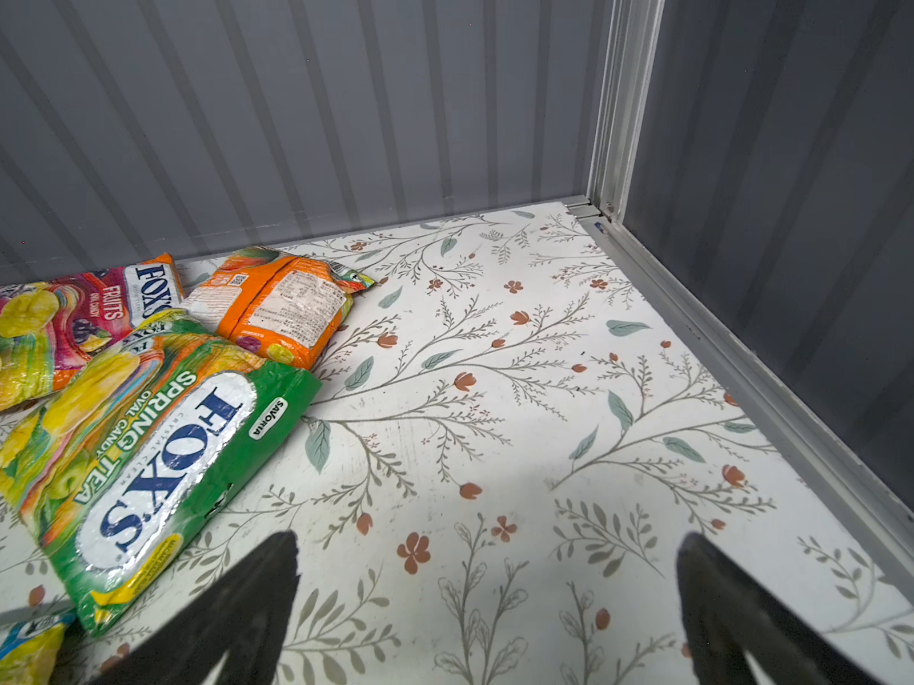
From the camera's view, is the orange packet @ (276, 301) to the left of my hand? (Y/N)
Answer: Y
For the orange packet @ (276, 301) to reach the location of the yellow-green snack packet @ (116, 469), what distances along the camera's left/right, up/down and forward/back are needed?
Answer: left 0.030 m / down 0.086 m / back 0.093 m
